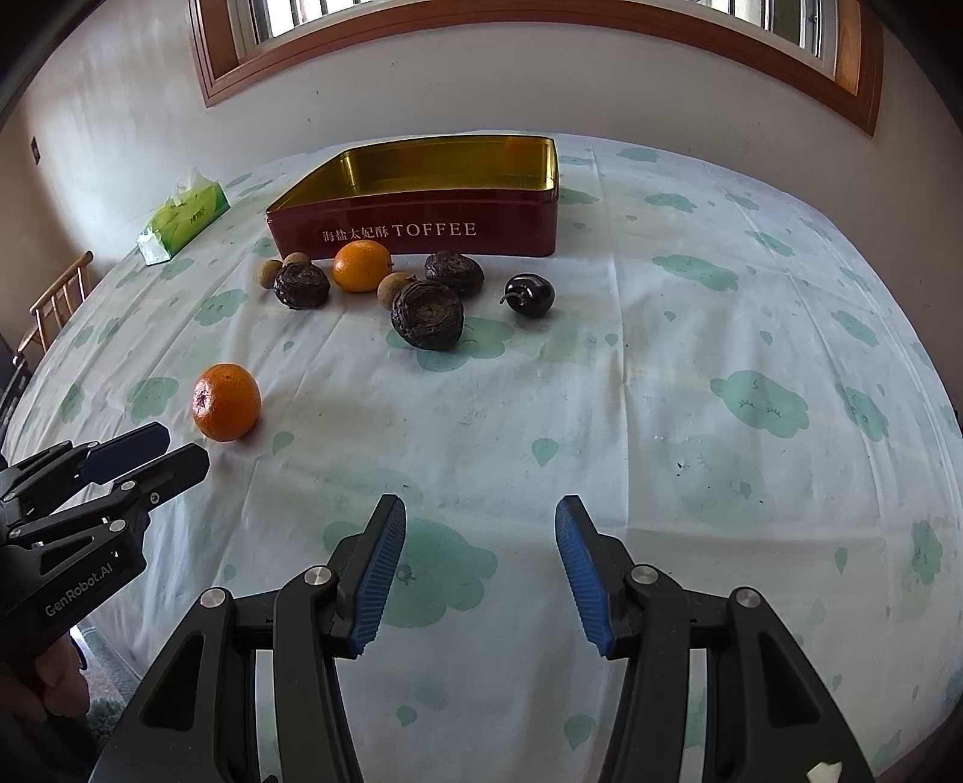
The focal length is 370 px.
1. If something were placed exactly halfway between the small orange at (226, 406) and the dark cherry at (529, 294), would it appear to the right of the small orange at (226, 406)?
yes
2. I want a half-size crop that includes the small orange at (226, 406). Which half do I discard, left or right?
right
